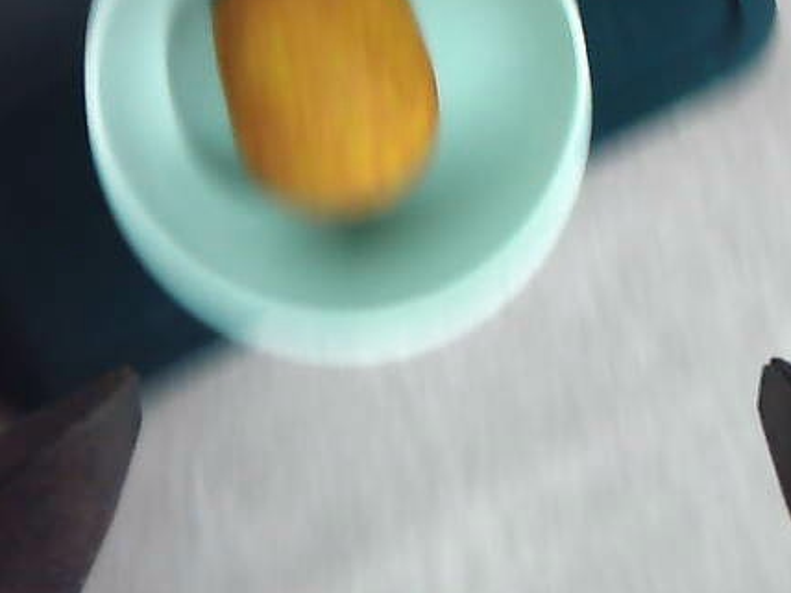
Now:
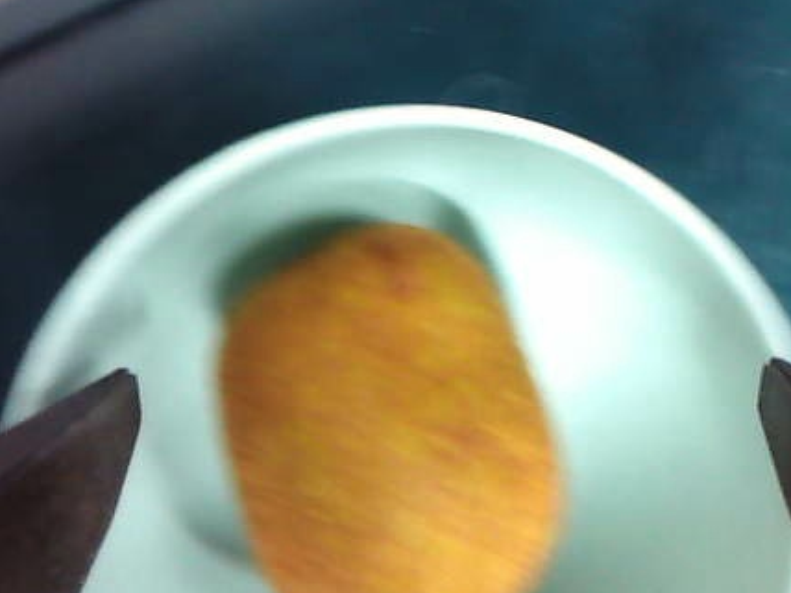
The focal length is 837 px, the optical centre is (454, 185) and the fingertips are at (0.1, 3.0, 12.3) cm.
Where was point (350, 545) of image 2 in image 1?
[299, 120]
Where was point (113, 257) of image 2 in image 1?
out of view
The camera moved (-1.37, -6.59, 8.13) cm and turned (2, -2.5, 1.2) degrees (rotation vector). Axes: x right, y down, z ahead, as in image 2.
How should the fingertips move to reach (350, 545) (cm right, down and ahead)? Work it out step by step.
Match in image 1: (299, 120)
Lens distortion: small
With the camera's turn undone = (299, 120) rotated by (-2, 2.5, -1.2) degrees = (336, 153)
Parallax in y = 153 - 545 = -392 px
Pixels from centre = 153 - 185 = -32 px
Depth = (focal length × move down - pixels from centre × move ahead) / parallax = (837 × (-6.59) - (-32) × 8.13) / (-392) = (-5515.83 - (-260.16)) / (-392) = -5255.67 / (-392) = 13.4 cm
Right of the camera = (x - centre x) × depth / focal length = (350 - 454) × 13.4 / 837 = -1.7 cm
Down from the camera = (y - centre y) × depth / focal length = (545 - 185) × 13.4 / 837 = 5.8 cm
From the fingertips = (right, down, depth) - fingertips = (-1.7, 5.8, 13.4) - (0.1, 3.0, 12.3) = (-1.8, 2.8, 1.1) cm
Would closing now pinch that exact spot? no
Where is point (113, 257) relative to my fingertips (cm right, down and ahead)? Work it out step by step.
Match in image 1: out of view, so can't triangulate
Depth by eye ≈ 12.6 cm
Right of the camera = (x - centre x) × depth / focal length = (113 - 454) × 12.6 / 837 = -5.1 cm
Down from the camera = (y - centre y) × depth / focal length = (257 - 185) × 12.6 / 837 = 1.1 cm
From the fingertips = (right, down, depth) - fingertips = (-5.1, 1.1, 12.6) - (0.1, 3.0, 12.3) = (-5.2, -1.9, 0.3) cm
Would closing now pinch that exact spot? no
